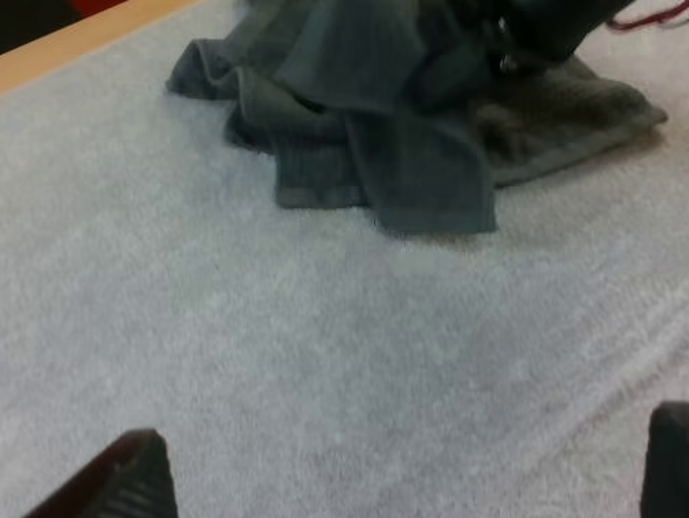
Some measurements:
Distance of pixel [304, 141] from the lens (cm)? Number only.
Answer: 54.3
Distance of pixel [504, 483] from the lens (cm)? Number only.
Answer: 42.4
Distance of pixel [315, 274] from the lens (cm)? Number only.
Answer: 50.3
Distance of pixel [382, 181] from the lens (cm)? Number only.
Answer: 53.3
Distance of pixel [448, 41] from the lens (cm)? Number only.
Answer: 47.2
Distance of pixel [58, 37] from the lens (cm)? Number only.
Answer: 63.4
